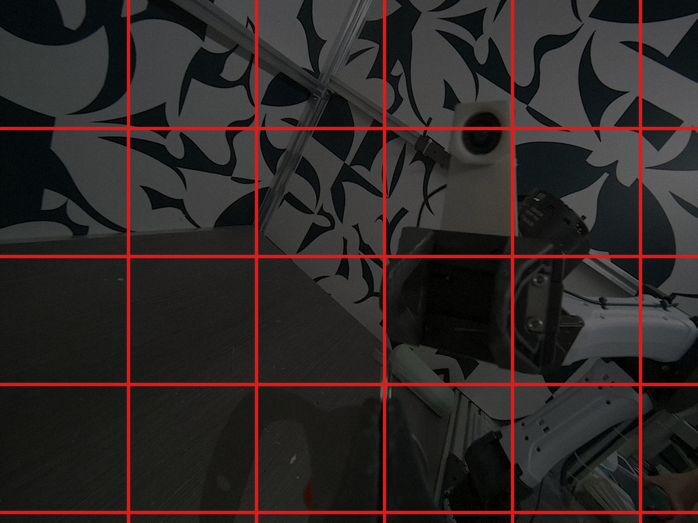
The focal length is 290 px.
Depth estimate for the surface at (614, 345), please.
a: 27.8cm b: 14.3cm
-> a: 27.8cm
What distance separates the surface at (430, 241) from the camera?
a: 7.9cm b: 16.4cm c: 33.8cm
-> b: 16.4cm
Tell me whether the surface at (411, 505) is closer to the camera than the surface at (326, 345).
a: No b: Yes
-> b: Yes
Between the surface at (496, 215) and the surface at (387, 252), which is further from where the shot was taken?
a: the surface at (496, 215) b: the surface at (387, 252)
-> b: the surface at (387, 252)
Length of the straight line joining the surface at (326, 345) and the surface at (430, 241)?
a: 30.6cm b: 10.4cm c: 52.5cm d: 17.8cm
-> c: 52.5cm
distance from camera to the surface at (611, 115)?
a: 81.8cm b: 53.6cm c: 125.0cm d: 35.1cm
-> b: 53.6cm
